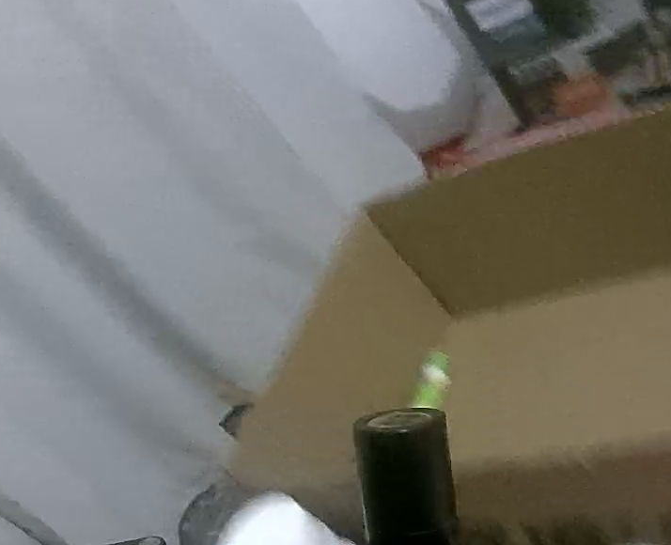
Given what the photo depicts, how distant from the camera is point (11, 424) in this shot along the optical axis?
1.093 meters

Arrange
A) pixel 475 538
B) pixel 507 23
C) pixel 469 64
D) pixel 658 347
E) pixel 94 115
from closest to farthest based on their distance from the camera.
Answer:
pixel 475 538
pixel 658 347
pixel 507 23
pixel 94 115
pixel 469 64

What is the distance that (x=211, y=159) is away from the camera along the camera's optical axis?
1458 millimetres

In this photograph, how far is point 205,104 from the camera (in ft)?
4.818

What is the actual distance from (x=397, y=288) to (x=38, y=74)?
105.6 centimetres

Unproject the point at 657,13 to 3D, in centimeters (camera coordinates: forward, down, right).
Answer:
(102.6, -45.4, 51.4)

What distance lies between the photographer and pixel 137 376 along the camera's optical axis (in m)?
1.307

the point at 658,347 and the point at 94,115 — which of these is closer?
the point at 658,347

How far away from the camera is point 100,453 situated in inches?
47.68

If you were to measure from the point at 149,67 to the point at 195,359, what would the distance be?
61.5cm

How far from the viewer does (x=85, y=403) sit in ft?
3.979

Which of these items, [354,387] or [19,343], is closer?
[354,387]

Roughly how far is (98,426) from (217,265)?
0.410m

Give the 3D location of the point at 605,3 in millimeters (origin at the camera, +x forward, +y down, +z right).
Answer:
(1047, -465, 429)

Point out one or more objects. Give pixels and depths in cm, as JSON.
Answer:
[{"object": "metal end cap", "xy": [407, 508], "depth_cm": 13.1}, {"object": "open brown cardboard box", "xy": [620, 358], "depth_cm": 37.6}]

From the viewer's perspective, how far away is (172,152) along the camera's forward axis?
4.583 ft

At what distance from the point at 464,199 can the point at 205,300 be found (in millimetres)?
1046

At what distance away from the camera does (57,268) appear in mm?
1216
